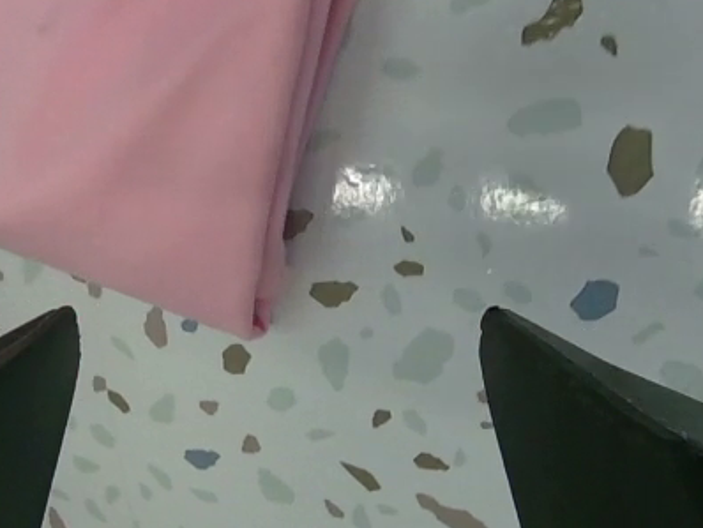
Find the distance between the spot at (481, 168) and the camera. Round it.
22 cm.
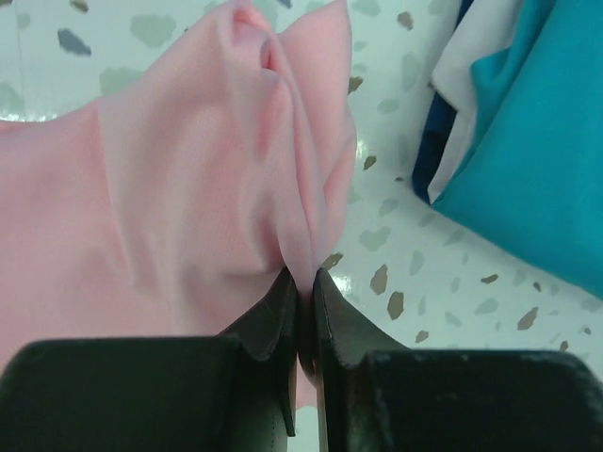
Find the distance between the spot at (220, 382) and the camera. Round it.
3 cm.
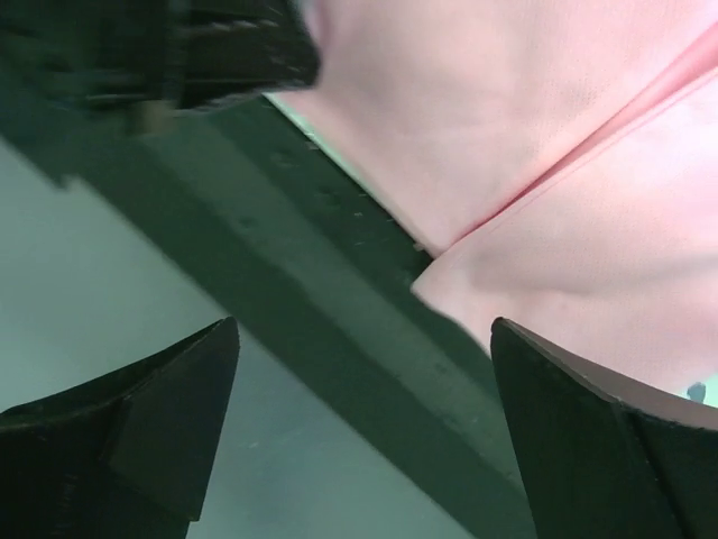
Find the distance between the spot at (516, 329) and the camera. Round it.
13 cm.
